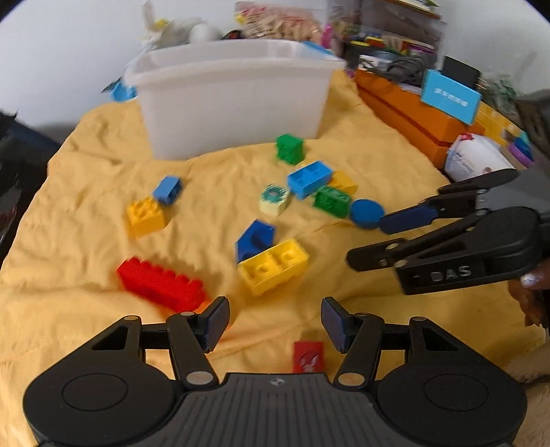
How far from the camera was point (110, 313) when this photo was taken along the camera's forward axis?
159mm

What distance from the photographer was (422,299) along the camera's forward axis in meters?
0.187

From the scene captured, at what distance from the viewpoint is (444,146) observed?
32.4cm

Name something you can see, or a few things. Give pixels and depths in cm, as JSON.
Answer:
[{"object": "disc", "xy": [366, 213], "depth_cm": 24.1}, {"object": "yellow cloth", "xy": [86, 165], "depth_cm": 27.3}, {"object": "small red card", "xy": [308, 356], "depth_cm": 14.1}, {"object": "yellow double brick", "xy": [275, 266], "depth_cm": 18.5}, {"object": "white plastic bin", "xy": [234, 100], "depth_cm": 25.2}, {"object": "red long brick", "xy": [162, 284], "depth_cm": 16.6}]

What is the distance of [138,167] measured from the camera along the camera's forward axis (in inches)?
10.18

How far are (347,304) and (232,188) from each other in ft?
0.541

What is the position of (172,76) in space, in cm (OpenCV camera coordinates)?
(-9.8, -16.2, 19.4)

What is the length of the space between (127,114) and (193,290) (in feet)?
1.300

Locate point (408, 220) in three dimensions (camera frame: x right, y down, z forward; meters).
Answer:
(0.109, -0.020, 0.189)

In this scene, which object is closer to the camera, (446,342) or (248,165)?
(446,342)

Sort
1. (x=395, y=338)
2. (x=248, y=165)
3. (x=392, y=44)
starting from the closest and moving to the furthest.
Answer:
(x=395, y=338), (x=248, y=165), (x=392, y=44)

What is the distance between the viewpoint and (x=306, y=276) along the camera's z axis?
0.658 ft

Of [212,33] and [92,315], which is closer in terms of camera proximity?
[92,315]

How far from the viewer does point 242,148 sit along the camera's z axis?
11.83 inches

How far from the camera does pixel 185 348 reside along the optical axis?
7.3 cm

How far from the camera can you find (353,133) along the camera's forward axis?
37.0 centimetres

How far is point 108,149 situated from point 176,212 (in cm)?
20.3

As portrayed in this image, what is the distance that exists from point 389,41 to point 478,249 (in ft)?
2.221
